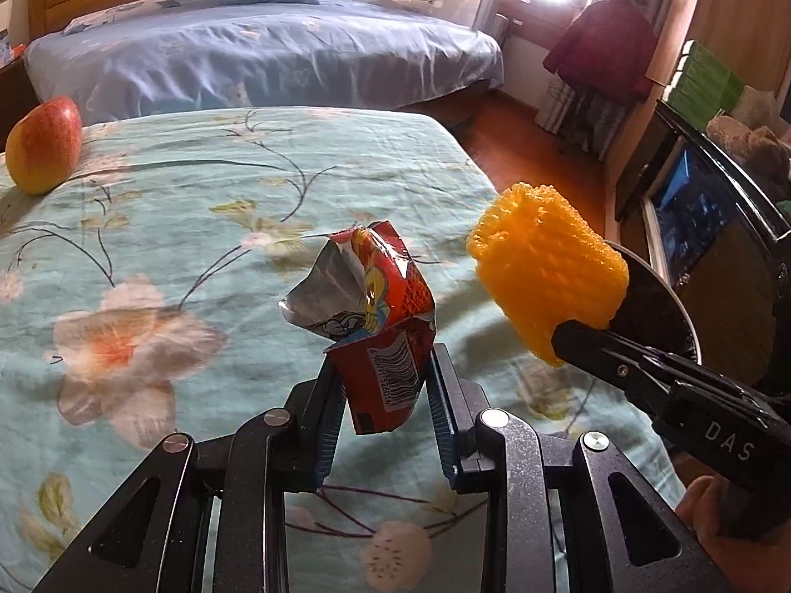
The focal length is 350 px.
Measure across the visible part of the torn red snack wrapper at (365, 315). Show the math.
Physical span ≈ 5.8 cm
Opposite edges: (323, 247), (417, 397)
Span in the image = √((417 - 323)² + (397 - 247)²) = 177 px
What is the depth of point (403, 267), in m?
0.10
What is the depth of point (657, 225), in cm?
78.7
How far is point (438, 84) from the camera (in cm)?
102.9
